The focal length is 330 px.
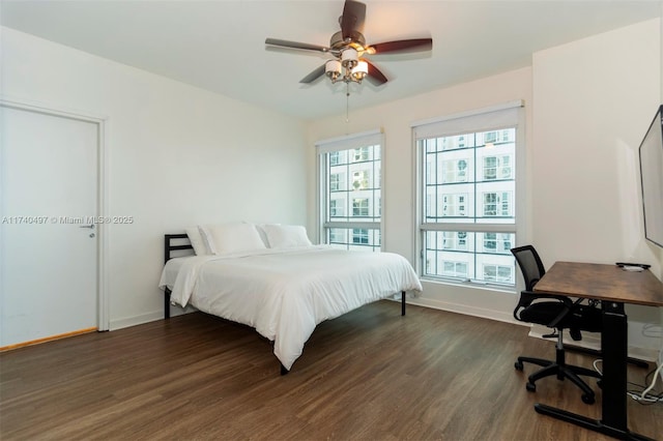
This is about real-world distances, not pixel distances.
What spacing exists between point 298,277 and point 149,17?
2.37 metres

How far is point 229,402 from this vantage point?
6.71 feet

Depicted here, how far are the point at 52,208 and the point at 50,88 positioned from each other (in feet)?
3.58

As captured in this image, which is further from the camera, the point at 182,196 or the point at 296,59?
the point at 182,196

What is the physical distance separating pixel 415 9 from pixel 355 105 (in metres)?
2.19

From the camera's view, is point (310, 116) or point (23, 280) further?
point (310, 116)

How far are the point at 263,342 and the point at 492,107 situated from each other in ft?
11.2

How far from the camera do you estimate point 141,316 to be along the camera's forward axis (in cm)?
358

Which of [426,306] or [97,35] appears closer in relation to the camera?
[97,35]

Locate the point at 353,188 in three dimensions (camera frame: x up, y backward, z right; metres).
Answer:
(0.49, -5.15, 0.35)

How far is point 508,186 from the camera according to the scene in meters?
3.69

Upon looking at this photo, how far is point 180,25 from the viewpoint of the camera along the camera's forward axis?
2707 millimetres

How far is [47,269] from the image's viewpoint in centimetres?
303

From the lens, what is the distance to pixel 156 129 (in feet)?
12.2

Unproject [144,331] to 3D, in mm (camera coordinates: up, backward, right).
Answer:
(-1120, -3311, -1880)

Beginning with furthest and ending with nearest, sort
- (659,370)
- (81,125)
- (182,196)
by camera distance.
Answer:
(182,196) > (81,125) > (659,370)

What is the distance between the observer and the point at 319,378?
2.35 metres

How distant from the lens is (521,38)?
290 cm

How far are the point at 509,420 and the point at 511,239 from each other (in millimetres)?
2270

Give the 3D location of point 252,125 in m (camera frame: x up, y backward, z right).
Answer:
(1.35, -4.71, -1.13)

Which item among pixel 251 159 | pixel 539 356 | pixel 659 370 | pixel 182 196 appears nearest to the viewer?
pixel 659 370

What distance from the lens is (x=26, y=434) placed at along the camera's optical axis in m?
1.73

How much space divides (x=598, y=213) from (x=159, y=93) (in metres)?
4.56
